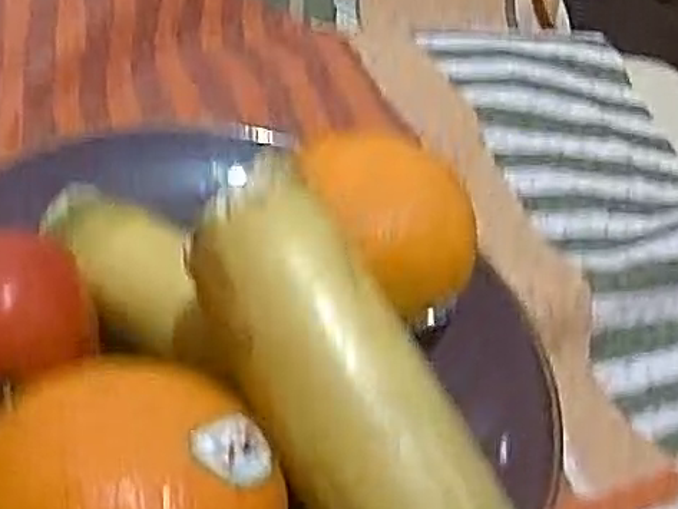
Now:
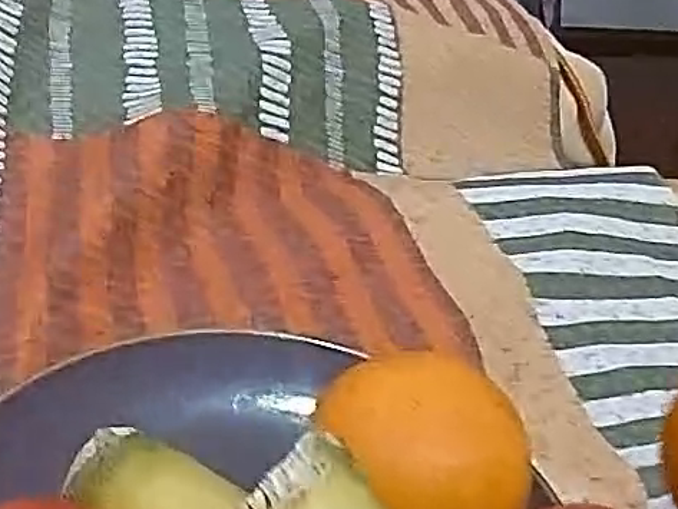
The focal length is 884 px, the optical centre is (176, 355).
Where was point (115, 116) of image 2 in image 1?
out of view
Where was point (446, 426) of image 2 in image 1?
[394, 187]
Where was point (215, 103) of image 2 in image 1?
out of view
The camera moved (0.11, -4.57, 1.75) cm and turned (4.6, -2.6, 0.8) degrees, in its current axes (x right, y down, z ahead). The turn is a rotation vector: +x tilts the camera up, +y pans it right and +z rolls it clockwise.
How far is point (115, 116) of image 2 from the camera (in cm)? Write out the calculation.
In image 1: out of view, so can't triangulate
Depth by eye ≈ 37.2 cm
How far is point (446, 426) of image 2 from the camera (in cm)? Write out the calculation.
In image 1: (394, 187)
Lens distortion: too large to triangulate
Depth by eye ≈ 21.5 cm
